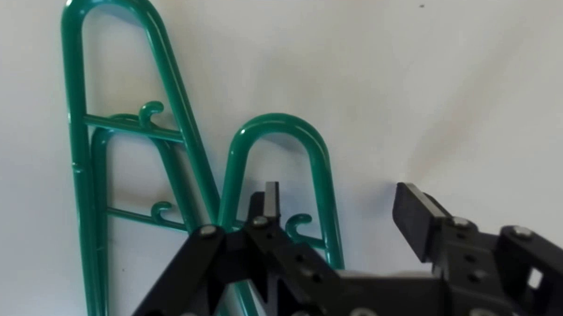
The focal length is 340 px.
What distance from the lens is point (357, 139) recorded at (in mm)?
165

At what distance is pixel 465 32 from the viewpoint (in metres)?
0.142

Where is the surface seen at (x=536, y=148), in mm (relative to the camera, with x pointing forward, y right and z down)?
(159, 118, -4)

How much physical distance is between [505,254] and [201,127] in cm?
13.6

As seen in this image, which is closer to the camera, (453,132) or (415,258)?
(453,132)

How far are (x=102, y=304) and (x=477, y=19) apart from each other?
0.849 feet

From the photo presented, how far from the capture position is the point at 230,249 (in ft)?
0.376

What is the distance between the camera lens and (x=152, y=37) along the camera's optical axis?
0.147m

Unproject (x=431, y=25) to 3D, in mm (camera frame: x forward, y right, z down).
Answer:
(142, 62, -54)

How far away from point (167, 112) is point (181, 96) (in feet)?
0.048

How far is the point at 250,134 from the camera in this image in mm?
161

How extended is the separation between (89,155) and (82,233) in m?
0.049

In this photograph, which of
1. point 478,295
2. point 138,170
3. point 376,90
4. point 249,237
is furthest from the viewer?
point 138,170

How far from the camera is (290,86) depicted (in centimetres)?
15.7

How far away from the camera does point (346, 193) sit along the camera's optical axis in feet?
0.584

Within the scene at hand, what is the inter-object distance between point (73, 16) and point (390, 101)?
0.141 meters

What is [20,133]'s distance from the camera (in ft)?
0.589

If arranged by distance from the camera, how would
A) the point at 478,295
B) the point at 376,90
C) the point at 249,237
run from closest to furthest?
the point at 478,295 < the point at 249,237 < the point at 376,90

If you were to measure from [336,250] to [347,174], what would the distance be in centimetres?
4.3

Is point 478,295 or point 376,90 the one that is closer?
point 478,295

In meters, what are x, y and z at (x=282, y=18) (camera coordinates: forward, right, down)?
(0.146, 0.001, -0.059)

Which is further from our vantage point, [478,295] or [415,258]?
[415,258]

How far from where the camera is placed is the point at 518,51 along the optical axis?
0.469ft
